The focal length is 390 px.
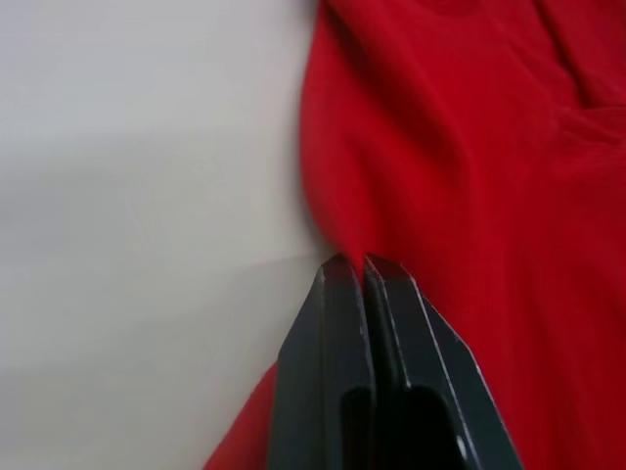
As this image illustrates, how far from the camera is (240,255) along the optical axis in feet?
0.33

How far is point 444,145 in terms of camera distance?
0.365ft

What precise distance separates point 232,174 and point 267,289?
34 millimetres

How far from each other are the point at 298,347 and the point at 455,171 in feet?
0.24

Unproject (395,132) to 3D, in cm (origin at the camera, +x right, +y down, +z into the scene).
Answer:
(2.5, -3.1, 11.5)

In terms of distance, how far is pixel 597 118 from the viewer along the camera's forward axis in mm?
148

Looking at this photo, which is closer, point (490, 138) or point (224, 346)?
point (224, 346)

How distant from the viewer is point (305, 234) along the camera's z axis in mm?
105

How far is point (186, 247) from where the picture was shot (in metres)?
0.10

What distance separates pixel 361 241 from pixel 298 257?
0.02 meters

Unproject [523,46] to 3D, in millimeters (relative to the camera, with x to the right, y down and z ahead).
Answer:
(89, -79, 160)

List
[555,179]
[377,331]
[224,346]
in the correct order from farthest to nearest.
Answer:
[555,179] > [224,346] > [377,331]

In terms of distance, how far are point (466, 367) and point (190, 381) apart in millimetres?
60

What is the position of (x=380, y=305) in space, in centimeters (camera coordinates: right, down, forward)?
(1.2, 1.2, 6.8)

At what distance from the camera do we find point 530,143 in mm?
133

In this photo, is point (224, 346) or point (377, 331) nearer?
point (377, 331)

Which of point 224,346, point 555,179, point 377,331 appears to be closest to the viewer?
point 377,331

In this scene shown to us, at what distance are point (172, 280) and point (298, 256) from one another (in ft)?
0.11

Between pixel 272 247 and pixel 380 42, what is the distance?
0.07 meters

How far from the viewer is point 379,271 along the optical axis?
0.08 meters

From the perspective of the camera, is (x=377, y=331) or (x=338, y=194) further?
(x=338, y=194)

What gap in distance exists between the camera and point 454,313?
90 millimetres

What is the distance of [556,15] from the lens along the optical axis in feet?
0.56
